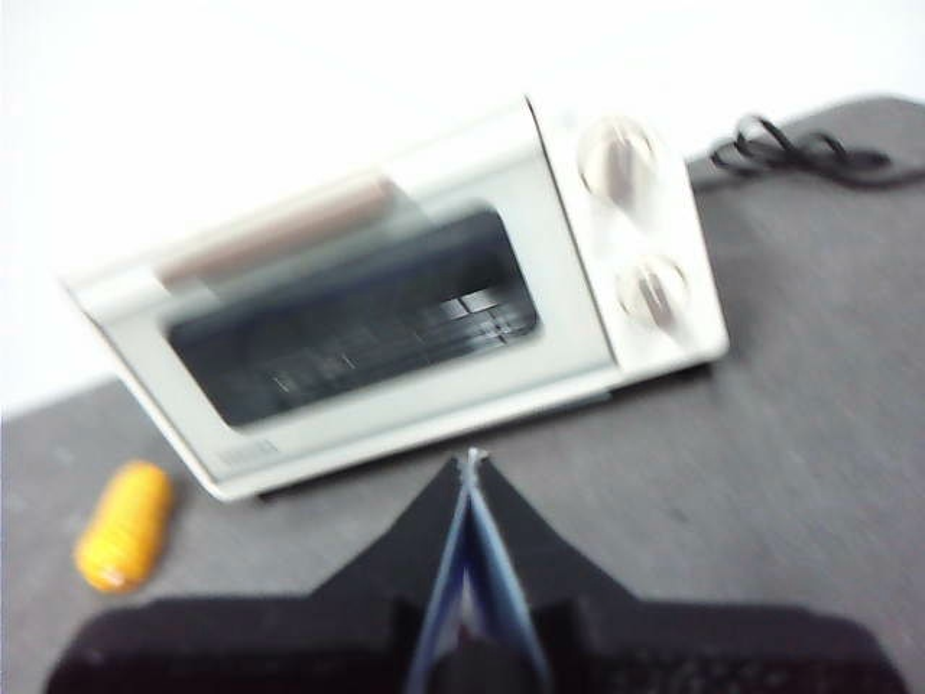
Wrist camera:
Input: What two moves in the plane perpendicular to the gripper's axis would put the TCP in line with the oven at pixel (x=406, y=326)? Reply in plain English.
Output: The gripper should go 0.040 meters left and 0.058 meters down.
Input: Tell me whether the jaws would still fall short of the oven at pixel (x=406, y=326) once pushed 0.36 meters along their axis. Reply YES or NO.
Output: NO
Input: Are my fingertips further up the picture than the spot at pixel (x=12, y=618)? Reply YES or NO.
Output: YES.
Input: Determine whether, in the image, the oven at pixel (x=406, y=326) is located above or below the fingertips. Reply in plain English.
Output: The oven at pixel (x=406, y=326) appears above the fingertips in the image.
